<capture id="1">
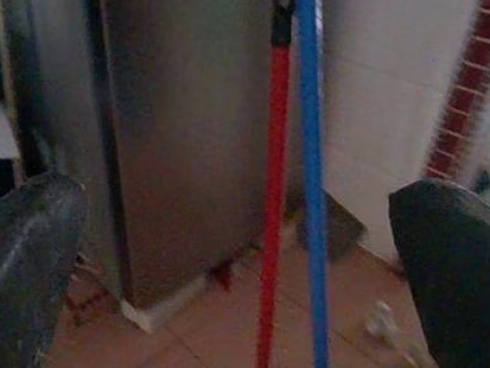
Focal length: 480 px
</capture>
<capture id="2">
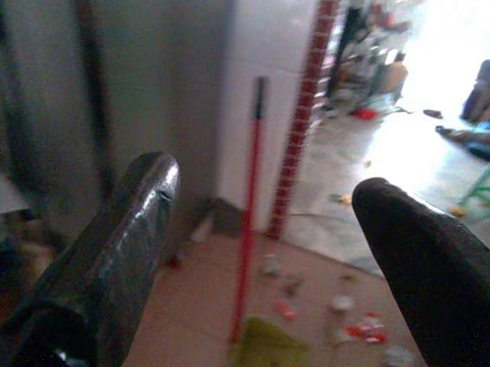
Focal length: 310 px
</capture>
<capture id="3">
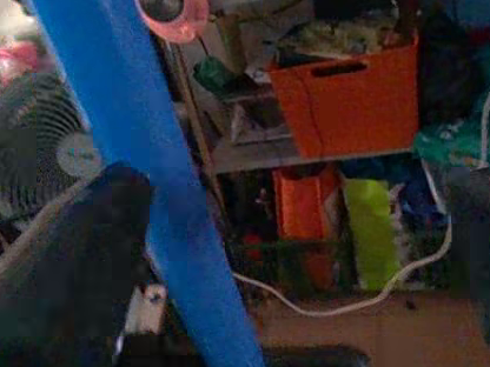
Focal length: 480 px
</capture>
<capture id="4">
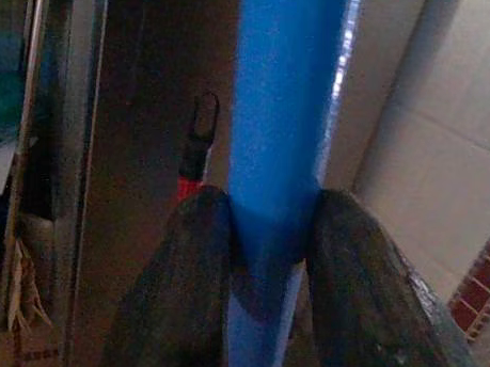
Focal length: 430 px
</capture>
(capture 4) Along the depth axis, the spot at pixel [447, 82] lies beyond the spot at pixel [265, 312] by 75 cm.
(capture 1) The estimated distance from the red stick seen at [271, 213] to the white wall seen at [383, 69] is 67 cm.
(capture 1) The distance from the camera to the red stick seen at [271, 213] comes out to 57 cm.
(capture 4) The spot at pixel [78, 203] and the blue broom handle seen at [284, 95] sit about 67 cm from each other.
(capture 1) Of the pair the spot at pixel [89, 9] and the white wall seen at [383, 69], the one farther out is the white wall seen at [383, 69].
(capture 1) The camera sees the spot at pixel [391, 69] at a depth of 109 cm.
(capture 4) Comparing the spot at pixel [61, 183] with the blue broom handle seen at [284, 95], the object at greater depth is the spot at pixel [61, 183].
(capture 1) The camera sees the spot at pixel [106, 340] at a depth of 102 cm.
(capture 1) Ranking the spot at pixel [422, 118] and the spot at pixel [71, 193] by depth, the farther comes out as the spot at pixel [422, 118].
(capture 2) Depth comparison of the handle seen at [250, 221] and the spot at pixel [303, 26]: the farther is the spot at pixel [303, 26].
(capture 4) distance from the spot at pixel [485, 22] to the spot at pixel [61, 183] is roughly 84 cm
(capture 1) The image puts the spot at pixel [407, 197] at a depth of 10 cm.
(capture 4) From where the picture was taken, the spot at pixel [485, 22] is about 79 cm away.
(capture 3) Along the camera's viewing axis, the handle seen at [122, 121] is 10 cm out.
